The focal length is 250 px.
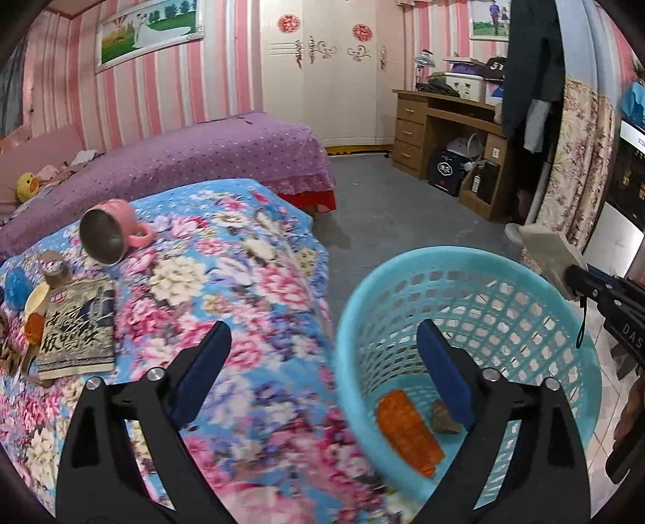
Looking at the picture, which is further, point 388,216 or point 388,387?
point 388,216

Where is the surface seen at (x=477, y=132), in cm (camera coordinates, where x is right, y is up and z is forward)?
(108.4, 87.3, 133.7)

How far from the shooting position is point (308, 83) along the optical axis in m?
1.894

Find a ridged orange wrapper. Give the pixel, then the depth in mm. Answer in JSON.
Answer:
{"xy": [409, 429], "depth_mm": 268}

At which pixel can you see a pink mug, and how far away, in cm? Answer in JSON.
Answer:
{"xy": [111, 232], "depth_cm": 24.2}

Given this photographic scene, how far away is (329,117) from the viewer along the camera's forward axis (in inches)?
85.11

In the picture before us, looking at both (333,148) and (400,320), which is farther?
(333,148)

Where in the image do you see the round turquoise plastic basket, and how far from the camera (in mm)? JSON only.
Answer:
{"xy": [476, 266], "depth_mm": 233}

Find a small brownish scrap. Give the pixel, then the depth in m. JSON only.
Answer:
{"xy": [444, 421], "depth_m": 0.262}

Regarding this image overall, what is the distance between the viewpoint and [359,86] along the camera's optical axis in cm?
205.7

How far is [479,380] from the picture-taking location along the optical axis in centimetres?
6.2

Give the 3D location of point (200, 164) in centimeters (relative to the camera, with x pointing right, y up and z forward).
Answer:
(-44.9, 34.1, 80.3)

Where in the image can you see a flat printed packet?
(79, 329)

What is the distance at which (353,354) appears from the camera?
0.145 meters

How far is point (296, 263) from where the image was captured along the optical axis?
0.944 ft

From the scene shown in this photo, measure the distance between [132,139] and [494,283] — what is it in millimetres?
3149

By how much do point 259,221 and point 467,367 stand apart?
0.278 m

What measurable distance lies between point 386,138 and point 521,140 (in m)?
1.768

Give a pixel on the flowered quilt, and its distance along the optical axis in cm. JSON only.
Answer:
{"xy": [210, 282], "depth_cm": 19.8}

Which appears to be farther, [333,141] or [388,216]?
[333,141]

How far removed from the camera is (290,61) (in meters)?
1.708

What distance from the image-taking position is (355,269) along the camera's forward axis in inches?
38.69

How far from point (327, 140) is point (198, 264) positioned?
239.8 centimetres
